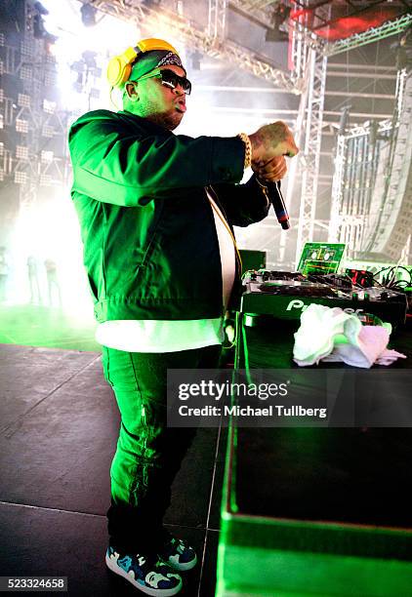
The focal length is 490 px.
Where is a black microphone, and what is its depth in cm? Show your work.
Location: (278, 203)
Opposite edges: (270, 182), (287, 229)
Span in the image = sqrt((287 - 270)^2 + (229 - 182)^2) = 50 px
True span ≈ 15.8 cm
Distance = focal length * true span / span in the image = 490 * 15.8 / 50 = 154.8 cm
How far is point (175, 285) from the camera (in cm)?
129.1
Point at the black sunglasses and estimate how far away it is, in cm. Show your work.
Location: (169, 79)
Opposite edges: (136, 79), (190, 86)
Span in the image = sqrt((190 - 136)^2 + (86 - 79)^2) = 54 px
True span ≈ 15.8 cm
Distance = focal length * true span / span in the image = 490 * 15.8 / 54 = 143.4 cm
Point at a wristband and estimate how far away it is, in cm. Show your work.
Location: (247, 149)
Opposite edges: (244, 133), (249, 167)
Span in the image = sqrt((249 - 244)^2 + (167 - 133)^2) = 34 px
True span ≈ 8.4 cm
Distance = focal length * true span / span in the image = 490 * 8.4 / 34 = 121.1 cm
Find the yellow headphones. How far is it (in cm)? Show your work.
Location: (130, 57)
Opposite edges: (107, 77), (162, 39)
Span in the image = sqrt((162 - 107)^2 + (77 - 39)^2) = 67 px
True span ≈ 19.2 cm
Distance = focal length * true span / span in the image = 490 * 19.2 / 67 = 140.4 cm
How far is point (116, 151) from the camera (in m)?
1.14
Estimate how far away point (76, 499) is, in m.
1.91
